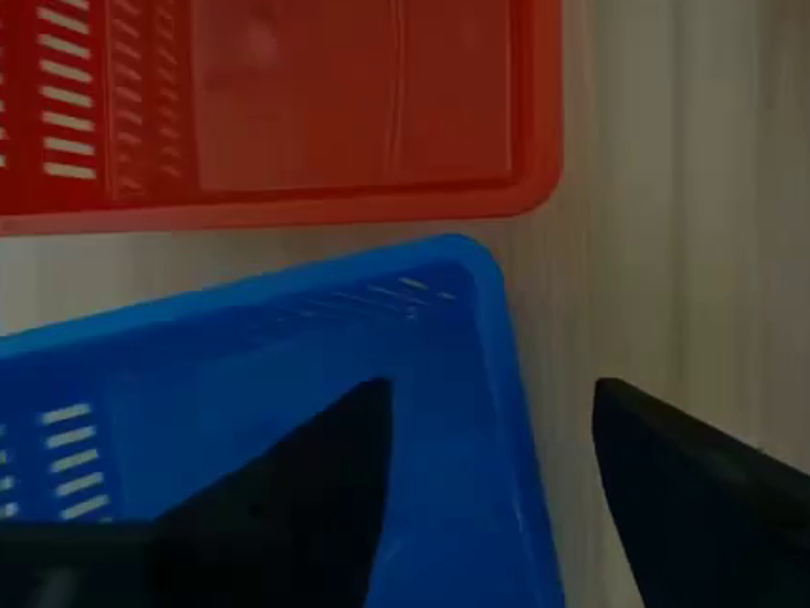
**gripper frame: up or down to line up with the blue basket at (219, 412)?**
Down

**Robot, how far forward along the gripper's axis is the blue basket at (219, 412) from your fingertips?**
78 millimetres

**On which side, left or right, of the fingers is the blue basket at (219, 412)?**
Left

